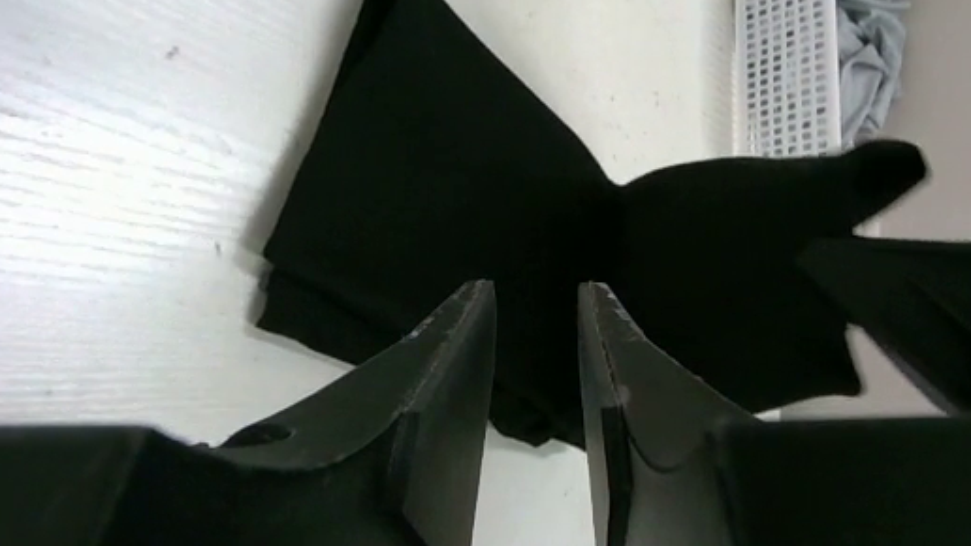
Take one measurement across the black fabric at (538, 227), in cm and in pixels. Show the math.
True span ≈ 21.9 cm
Edges: (313, 143), (843, 341)
Span in pixels = √((843 − 313)² + (341 − 143)²) = 566 px
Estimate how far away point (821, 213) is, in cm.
29.1
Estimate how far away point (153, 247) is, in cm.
22.3
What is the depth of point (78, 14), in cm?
20.9
